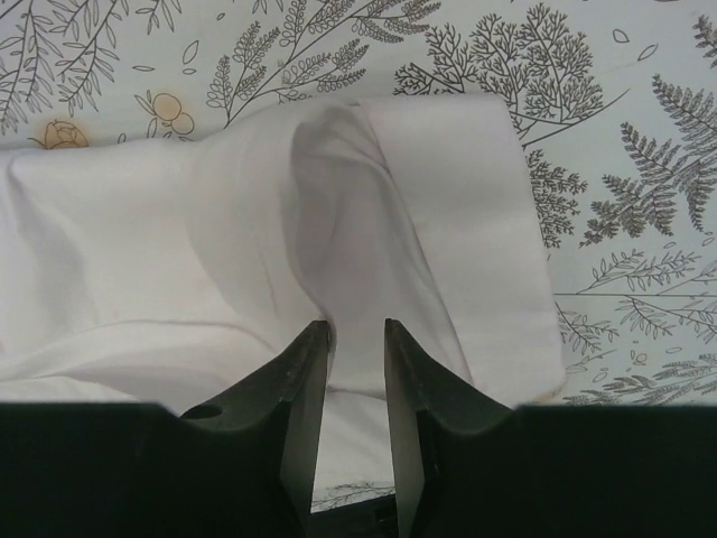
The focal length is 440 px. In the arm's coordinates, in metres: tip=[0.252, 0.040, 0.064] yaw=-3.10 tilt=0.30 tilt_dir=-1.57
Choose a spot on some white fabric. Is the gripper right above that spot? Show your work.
White fabric: at (165, 266)
Where the gripper would land: (355, 268)
Offset right in the image ≈ -0.078 m
Offset up in the image ≈ 0.002 m
Image right, in the arm's axes = (cos(yaw), sin(yaw)) = (cos(-3.10), sin(-3.10)) = (-0.999, -0.042)
Image up, in the arm's axes = (-sin(yaw), cos(yaw)) = (0.042, -0.999)
Move = offset right * image right + offset up * image up = -0.078 * (-0.999, -0.042) + 0.002 * (0.042, -0.999) = (0.078, 0.001) m
Goal = tip + move = (0.252, 0.040) + (0.078, 0.001) = (0.330, 0.041) m
Length of the move = sqrt(0.078^2 + 0.001^2) = 0.078 m
Lined up (within 0.02 m)? 0.078 >= 0.02, so no
